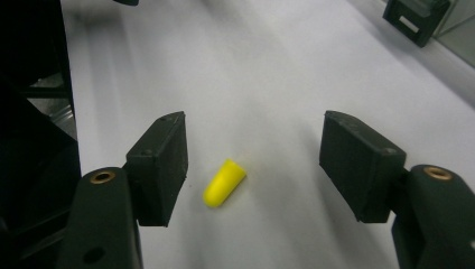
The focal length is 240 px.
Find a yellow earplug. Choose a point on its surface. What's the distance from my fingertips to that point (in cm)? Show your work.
Where the fingertips would meet: at (256, 148), depth ≈ 11.2 cm
Yellow earplug: at (224, 183), depth ≈ 11.5 cm
Forward = object depth - fingertip depth = 11.5 - 11.2 = 0.3 cm
Right of the fingertips ≈ -1.5 cm
Down from the fingertips ≈ 1.7 cm
Straight-line distance = sqrt(forward^2 + right^2 + down^2) = sqrt(0.3^2 + (-1.5)^2 + 1.7^2) = 2.3 cm
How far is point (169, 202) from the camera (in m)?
0.080
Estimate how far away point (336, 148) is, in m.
0.086
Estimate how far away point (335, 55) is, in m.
0.137
